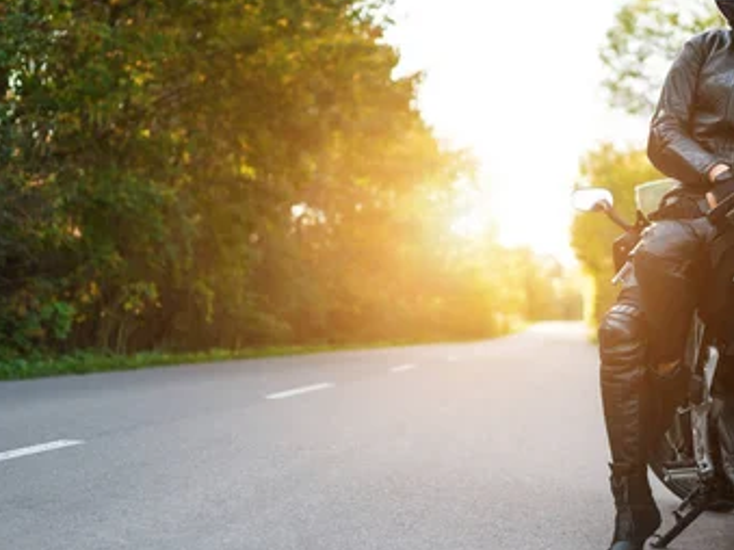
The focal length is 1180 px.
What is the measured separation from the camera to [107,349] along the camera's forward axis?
19.1m

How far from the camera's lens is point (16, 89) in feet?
48.0

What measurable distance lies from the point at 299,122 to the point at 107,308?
4.35 metres

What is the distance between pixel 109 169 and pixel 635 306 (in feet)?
44.2

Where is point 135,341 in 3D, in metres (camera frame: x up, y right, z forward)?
(-1.26, -4.42, 22.98)

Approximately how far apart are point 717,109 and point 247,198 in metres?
17.6

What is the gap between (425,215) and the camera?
3665cm

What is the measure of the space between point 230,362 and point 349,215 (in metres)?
15.3

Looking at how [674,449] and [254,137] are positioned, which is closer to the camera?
[674,449]

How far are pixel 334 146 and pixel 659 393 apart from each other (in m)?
18.3

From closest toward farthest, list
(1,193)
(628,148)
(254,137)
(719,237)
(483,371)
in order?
(719,237), (1,193), (483,371), (254,137), (628,148)

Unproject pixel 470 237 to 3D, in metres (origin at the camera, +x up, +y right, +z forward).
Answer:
(1.45, 3.99, 45.12)

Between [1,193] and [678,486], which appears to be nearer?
[678,486]

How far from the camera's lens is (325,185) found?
29268 mm

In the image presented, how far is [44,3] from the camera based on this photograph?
13695mm

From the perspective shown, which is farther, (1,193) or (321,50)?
(321,50)

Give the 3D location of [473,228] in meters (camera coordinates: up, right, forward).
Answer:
(1.80, 4.10, 45.49)

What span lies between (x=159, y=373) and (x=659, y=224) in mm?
11249

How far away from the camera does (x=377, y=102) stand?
72.7 feet

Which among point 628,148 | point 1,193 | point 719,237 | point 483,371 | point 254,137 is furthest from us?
point 628,148

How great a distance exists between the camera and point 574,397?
1184 centimetres

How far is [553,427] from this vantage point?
8697 mm

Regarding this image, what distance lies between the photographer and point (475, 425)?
28.2 ft
